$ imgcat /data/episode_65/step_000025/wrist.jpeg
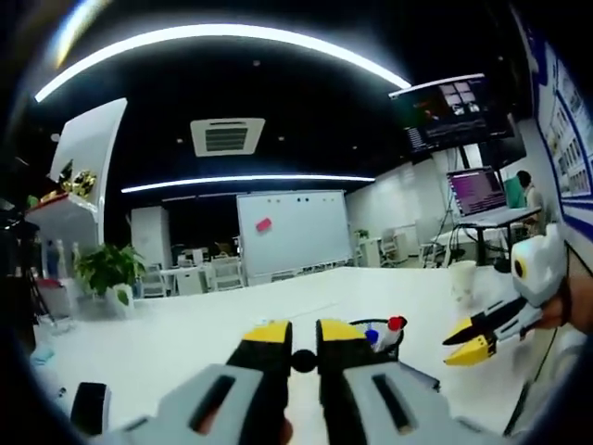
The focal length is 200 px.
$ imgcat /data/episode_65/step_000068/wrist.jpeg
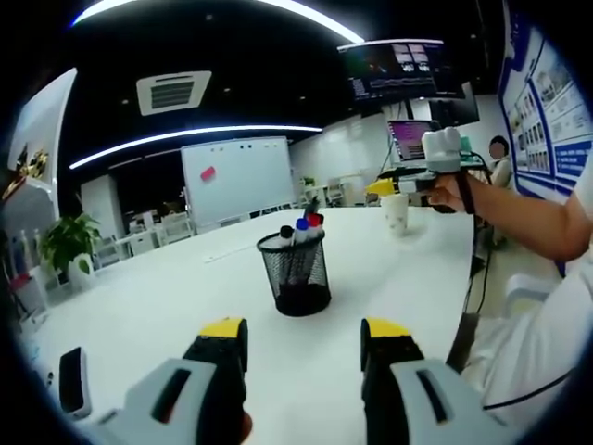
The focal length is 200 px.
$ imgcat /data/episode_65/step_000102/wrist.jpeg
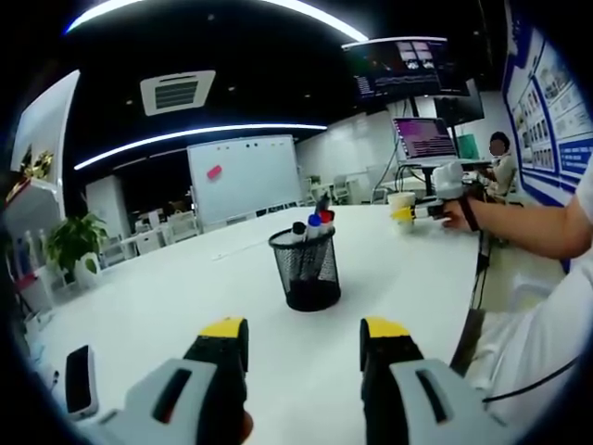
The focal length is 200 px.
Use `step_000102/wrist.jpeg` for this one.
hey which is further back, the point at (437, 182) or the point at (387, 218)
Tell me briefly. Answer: the point at (387, 218)
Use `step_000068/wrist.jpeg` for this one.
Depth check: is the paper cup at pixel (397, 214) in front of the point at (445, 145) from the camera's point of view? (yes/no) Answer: No.
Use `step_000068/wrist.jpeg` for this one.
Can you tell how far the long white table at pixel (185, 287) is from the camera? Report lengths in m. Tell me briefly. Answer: Approximately 0.36 m.
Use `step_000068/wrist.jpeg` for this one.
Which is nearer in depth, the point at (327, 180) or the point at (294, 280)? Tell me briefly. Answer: Looks like the point at (294, 280).
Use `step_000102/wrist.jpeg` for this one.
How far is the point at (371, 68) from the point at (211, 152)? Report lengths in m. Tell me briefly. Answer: Around 1.16 m, point to point.
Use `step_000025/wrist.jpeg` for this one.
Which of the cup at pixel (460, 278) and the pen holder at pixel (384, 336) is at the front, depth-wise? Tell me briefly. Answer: The pen holder, I think.
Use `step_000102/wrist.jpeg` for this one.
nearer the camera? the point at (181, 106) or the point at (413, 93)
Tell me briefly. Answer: The point at (413, 93) is closer to the camera.
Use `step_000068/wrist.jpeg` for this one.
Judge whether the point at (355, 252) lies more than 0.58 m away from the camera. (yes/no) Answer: No.
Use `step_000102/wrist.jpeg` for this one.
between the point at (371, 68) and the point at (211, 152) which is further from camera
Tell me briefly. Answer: It would be the point at (211, 152).
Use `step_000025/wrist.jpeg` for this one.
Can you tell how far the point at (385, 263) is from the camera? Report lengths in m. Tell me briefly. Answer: 4.37 m, roughly.
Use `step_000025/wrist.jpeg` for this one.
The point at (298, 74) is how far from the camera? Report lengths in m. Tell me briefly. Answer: I'd say 1.76 m.
